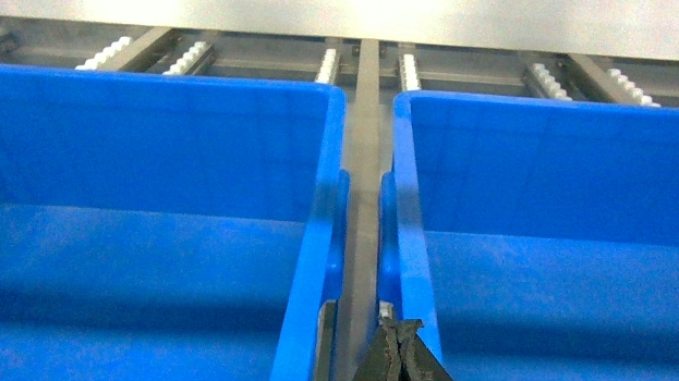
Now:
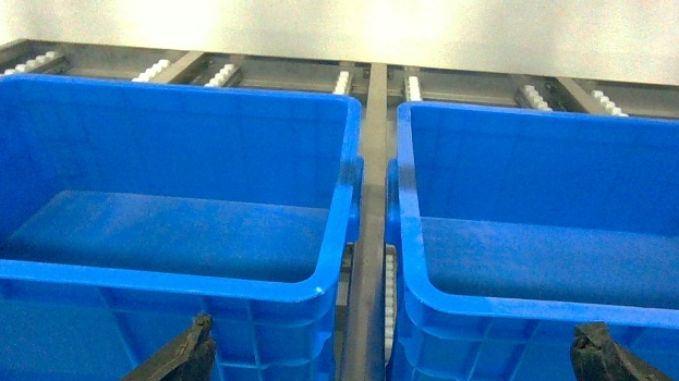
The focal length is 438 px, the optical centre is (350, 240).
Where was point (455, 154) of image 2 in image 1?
[465, 156]
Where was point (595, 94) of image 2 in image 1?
[612, 72]
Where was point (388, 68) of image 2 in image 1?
[380, 44]
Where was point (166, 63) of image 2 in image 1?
[127, 41]
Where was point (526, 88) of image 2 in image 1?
[536, 67]
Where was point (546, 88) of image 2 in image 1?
[557, 67]
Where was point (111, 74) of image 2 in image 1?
[63, 54]
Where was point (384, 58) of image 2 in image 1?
[376, 33]
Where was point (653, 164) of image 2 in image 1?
out of view
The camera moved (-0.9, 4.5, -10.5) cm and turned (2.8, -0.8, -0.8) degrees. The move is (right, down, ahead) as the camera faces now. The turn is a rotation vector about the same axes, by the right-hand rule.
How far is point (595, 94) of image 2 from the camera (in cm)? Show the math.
Match in image 1: (612, 72)
Lens distortion: small
With the camera's turn undone = (612, 72) rotated by (-2.8, 0.8, 0.8) degrees = (618, 98)
Shift in x = 618 - 595 = 23 px
Pixels from centre = 618 - 350 = 268 px
Depth = (focal length * move right - pixels from centre * move ahead) / shift = (438 * (-0.9) - 268 * (-10.5)) / 23 = (-394.2 - (-2814)) / 23 = 2419.8 / 23 = 105.2 cm
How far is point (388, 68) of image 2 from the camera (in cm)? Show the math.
Match in image 1: (380, 44)
Lens distortion: small
With the camera's turn undone = (380, 44) rotated by (-2.8, 0.8, 0.8) degrees = (388, 69)
Shift in y = 69 - 68 = 1 px, too small to triangulate
Depth by eye: about 107.9 cm
